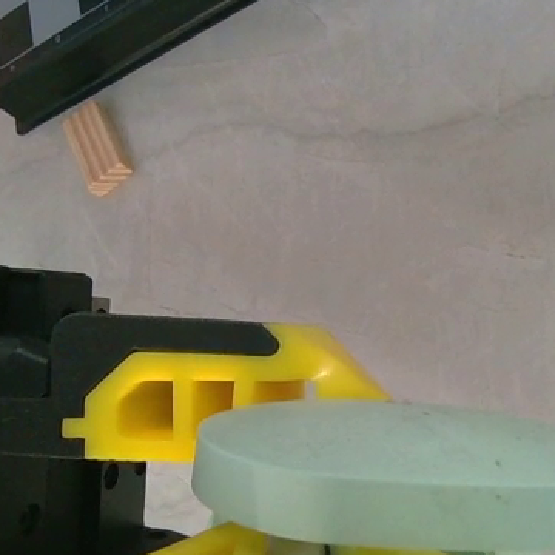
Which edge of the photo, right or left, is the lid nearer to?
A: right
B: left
A

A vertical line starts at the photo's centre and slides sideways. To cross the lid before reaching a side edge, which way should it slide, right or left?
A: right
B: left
A

